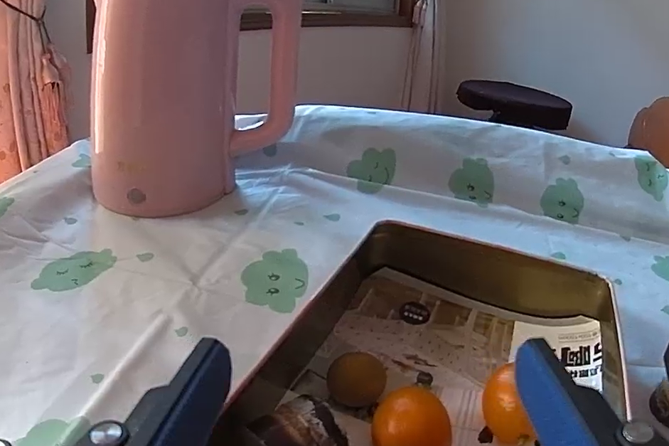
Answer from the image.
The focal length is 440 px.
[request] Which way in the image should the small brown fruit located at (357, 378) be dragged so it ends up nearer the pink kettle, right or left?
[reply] left
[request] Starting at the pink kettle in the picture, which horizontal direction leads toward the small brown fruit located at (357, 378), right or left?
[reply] right
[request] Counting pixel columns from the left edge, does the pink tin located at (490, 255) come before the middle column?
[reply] no
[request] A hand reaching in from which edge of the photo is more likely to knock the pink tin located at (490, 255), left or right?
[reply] right
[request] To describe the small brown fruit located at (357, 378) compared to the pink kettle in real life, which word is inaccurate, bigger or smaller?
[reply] bigger
